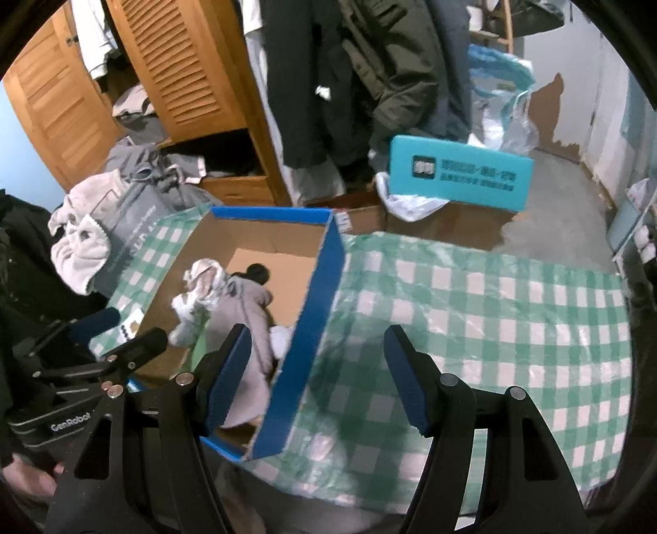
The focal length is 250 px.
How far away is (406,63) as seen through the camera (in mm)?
353

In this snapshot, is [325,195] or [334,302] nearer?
[334,302]

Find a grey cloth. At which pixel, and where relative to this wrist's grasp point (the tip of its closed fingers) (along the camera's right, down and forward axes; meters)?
(259, 342), offset (-0.071, 0.055, 0.160)

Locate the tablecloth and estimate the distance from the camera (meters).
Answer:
[472, 312], 0.322 meters

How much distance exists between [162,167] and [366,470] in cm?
113.3

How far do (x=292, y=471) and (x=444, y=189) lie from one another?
1.927 feet

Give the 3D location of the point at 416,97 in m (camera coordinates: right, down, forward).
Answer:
(0.196, -0.335, 0.394)

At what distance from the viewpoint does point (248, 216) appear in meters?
0.384

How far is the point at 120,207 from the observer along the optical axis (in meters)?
0.509

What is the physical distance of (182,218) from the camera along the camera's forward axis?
587 mm

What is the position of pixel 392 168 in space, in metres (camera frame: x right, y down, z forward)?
(0.163, -0.214, 0.512)

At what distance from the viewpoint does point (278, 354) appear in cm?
29.4

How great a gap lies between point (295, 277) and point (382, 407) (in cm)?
24.1

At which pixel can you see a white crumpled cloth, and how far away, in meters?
[201, 279], 0.339 meters

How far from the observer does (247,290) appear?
0.354 meters

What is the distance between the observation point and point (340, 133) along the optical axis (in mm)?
556

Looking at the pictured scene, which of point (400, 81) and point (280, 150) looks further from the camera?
point (280, 150)

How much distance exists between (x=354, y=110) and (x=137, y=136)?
1.040m

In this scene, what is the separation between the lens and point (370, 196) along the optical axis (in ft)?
2.623

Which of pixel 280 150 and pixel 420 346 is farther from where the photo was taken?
pixel 280 150
